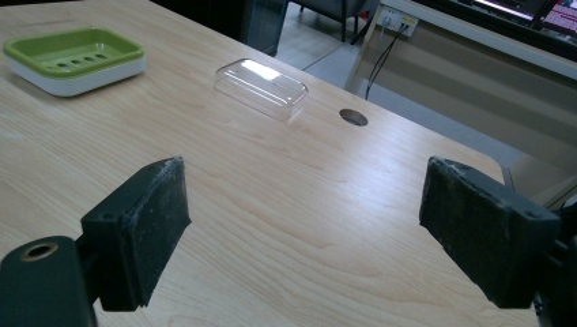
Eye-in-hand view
estimated 3D distance, point <29, 151> to point <343, 14> = 8 ft.
3D dist point <313, 67> to point <445, 83> = 4 ft.
point <343, 14> or point <410, 252> farther away = Point <343, 14>.
point <313, 67>-point <29, 151> closer to camera = Point <29, 151>.
farther from viewpoint point <406, 269> vs point <445, 83> = Point <445, 83>.
point <255, 29> camera range = 6 ft.
est. distance point <255, 29> to point <410, 252> = 5 ft.
